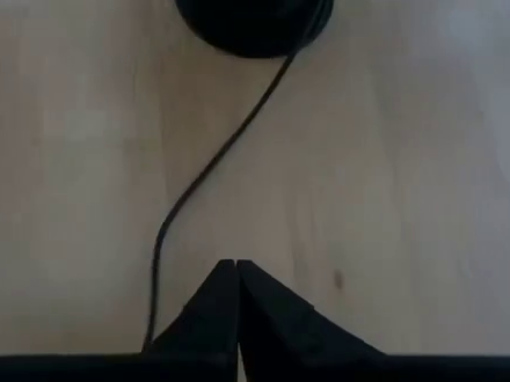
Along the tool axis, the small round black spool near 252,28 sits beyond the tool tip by 6 cm.
